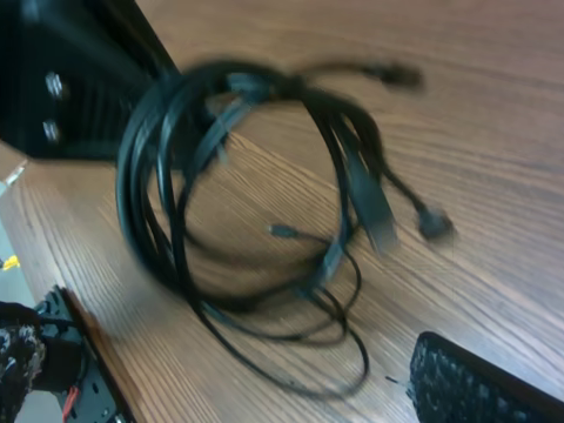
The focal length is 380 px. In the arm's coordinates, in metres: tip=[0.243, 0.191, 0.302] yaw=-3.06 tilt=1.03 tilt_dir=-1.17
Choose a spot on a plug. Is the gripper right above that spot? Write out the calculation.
Plug: pixel (434, 223)
Spot straight below the gripper: (388, 406)
Error right in the picture ≈ 0.075 m
Error up in the picture ≈ 0.166 m
Picture right, in the arm's axes = (cos(yaw), sin(yaw)) = (cos(-3.06), sin(-3.06)) = (-0.997, -0.082)
Picture up, in the arm's axes = (-sin(yaw), cos(yaw)) = (0.082, -0.997)
Move = error right × picture right + error up × picture up = 0.075 × (-0.997, -0.082) + 0.166 × (0.082, -0.997) = (-0.061, -0.172) m
Target = tip + move = (0.243, 0.191) + (-0.061, -0.172) = (0.182, 0.019) m
Distance to move = √((-0.061)² + (-0.172)²) = 0.182 m
Lined up (within 0.02 m)? 0.182 ≥ 0.02, so no
